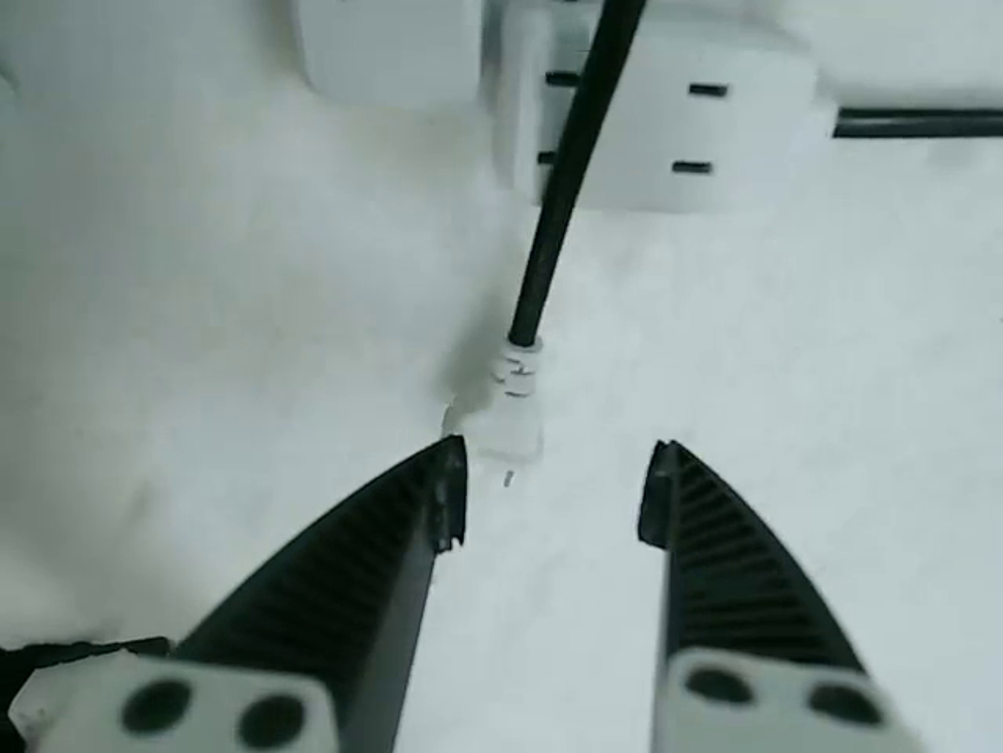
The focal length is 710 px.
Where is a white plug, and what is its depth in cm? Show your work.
Location: (401, 54)
Edges: (301, 54), (480, 54)
Span in pixels = 480 - 301 = 179 px
Actual span: about 3.1 cm
Depth = focal length * actual span / span in pixels = 710 * 3.1 / 179 = 12.3 cm
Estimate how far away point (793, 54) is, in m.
0.110
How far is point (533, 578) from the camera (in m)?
0.206
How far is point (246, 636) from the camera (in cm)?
8.6
